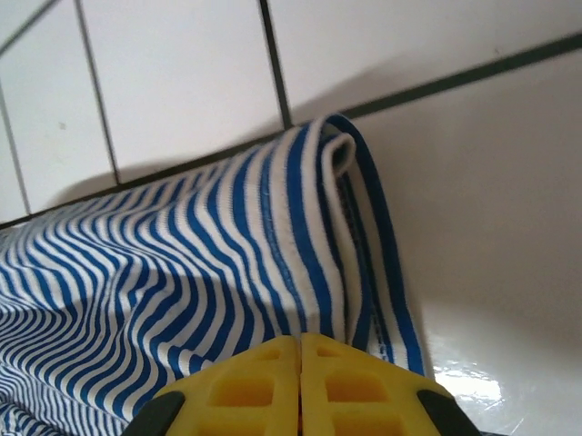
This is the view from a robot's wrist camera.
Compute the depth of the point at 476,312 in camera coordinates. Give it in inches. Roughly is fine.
About 4 in
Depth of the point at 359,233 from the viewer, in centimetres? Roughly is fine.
About 11 cm
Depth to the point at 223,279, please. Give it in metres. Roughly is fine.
About 0.13 m
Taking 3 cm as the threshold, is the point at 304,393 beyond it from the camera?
Yes
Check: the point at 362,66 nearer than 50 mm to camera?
No
